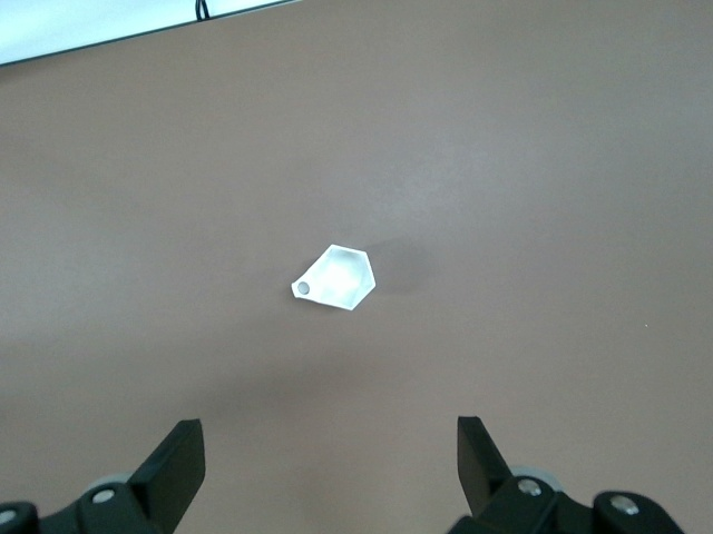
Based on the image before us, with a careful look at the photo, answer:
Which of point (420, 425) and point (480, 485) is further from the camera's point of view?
point (420, 425)

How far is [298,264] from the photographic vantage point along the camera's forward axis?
647 mm

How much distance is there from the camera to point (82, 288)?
656 mm

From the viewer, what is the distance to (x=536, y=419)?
65.6cm

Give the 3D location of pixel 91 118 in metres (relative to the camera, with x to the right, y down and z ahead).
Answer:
(-0.398, -0.224, 0.636)

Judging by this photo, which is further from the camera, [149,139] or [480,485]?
[149,139]

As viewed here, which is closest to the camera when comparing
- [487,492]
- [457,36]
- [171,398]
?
[487,492]

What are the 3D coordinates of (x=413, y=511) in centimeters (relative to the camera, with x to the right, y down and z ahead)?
(8.5, 38.0, 67.0)

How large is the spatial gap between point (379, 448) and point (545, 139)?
526mm

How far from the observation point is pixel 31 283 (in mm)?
657

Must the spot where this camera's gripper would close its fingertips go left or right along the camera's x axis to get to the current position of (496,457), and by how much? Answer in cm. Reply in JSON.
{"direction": "right", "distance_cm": 4.9}

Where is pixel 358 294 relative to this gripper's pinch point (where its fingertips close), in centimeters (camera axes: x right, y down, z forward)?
(0.9, -2.3, 45.5)

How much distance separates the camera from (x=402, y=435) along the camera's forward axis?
662 millimetres

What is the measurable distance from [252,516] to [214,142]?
1.906 feet

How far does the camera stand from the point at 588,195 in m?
0.63

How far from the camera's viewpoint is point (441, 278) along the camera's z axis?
0.64 meters

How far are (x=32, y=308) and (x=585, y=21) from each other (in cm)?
92.7

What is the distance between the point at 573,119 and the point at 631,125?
84 mm

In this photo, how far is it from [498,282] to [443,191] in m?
0.16

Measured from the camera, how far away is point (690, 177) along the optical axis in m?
0.62

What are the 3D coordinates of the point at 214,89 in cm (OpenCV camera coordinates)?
(-21.2, -26.3, 62.8)

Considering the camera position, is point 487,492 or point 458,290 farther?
point 458,290

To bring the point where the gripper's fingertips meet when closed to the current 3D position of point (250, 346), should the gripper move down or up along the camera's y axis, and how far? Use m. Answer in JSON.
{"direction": "down", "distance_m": 0.059}

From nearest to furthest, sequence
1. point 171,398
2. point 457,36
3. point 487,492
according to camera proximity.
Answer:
point 487,492
point 457,36
point 171,398

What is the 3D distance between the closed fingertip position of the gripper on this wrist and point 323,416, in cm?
52.8

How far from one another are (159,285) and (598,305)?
0.66 m

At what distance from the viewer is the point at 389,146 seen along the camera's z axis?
0.63m
